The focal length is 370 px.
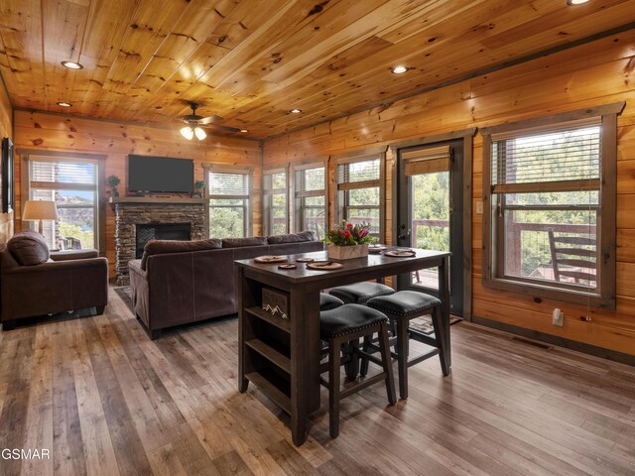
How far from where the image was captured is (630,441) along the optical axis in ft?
6.59

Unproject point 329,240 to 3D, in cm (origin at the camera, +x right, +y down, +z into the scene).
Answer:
(9, 2, 269)

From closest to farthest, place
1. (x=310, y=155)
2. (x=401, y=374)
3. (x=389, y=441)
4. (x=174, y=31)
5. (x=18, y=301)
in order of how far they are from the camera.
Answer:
(x=389, y=441) < (x=401, y=374) < (x=174, y=31) < (x=18, y=301) < (x=310, y=155)

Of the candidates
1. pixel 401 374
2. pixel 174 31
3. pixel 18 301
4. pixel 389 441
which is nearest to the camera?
pixel 389 441

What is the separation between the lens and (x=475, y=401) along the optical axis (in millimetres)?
2441

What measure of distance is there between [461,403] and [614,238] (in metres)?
1.95

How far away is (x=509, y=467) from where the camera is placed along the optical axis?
71.4 inches

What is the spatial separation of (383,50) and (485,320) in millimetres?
2929

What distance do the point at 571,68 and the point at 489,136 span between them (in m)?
0.85

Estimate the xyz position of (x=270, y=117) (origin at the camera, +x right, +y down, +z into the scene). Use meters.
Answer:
(-0.76, -1.94, 5.90)

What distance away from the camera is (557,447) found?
196 cm

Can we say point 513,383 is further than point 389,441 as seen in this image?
Yes

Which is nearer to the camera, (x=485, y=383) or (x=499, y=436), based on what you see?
(x=499, y=436)

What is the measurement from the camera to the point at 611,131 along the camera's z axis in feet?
9.85

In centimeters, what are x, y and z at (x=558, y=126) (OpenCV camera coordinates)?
(217, -100, 330)

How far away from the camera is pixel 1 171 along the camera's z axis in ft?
13.3

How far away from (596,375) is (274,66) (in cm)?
393

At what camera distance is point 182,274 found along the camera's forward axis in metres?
3.69

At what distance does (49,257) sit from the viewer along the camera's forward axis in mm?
4422

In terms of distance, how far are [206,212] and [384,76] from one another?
4216 mm

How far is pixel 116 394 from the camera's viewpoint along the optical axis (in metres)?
2.53

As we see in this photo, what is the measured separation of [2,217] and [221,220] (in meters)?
3.55
